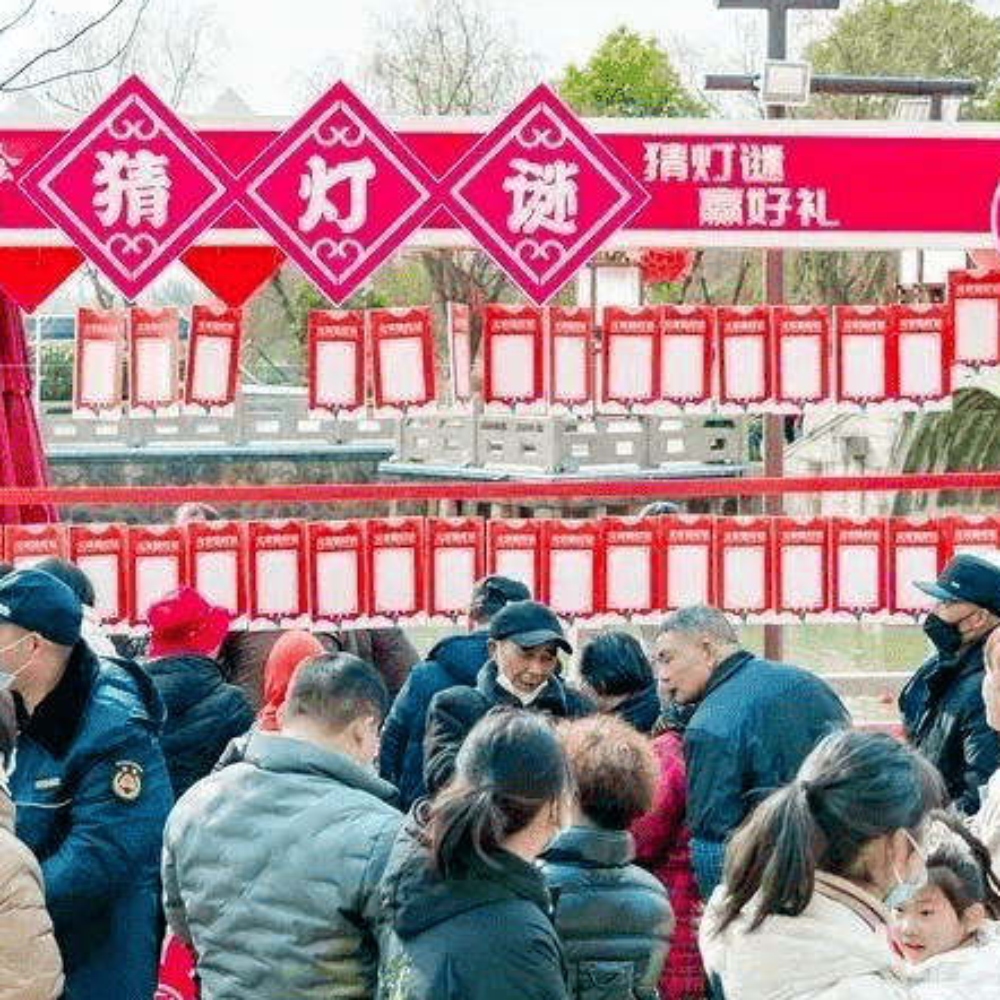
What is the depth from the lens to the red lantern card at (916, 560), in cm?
773.0
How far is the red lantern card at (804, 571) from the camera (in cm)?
775.0
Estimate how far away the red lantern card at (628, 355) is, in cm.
787.9
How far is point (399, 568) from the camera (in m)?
7.629
